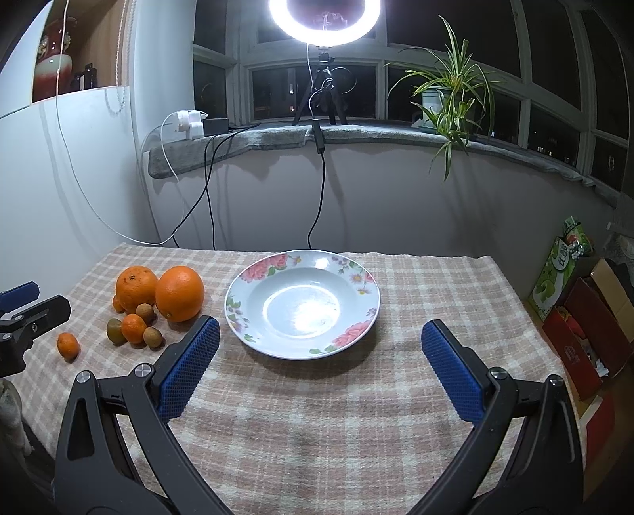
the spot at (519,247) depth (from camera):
0.527 meters.
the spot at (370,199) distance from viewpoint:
0.516 meters.
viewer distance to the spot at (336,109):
0.490 meters.
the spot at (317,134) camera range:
0.429 meters.
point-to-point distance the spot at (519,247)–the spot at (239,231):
0.774 meters.
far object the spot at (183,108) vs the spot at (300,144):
The spot at (183,108).
